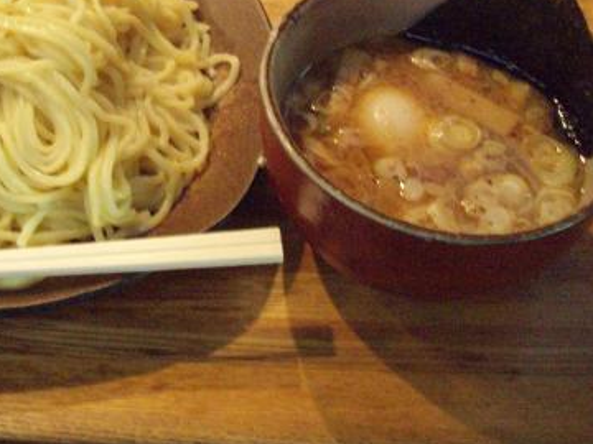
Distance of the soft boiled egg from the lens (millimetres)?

464 millimeters

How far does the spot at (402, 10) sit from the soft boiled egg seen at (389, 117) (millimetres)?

48 millimeters

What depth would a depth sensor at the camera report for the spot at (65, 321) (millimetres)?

475 millimeters

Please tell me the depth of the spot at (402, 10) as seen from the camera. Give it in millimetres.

485 millimeters

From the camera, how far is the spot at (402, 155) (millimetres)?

453 millimeters

